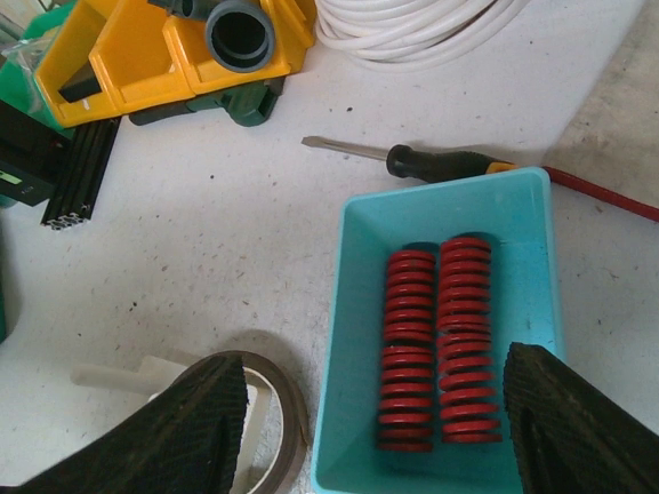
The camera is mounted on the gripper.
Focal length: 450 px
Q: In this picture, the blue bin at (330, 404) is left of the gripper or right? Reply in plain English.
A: To line up with the blue bin at (330, 404), the gripper must shift left.
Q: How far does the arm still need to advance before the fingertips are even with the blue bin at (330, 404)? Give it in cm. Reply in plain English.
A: The along-axis distance from the fingertips to the blue bin at (330, 404) works out to 7.4cm.
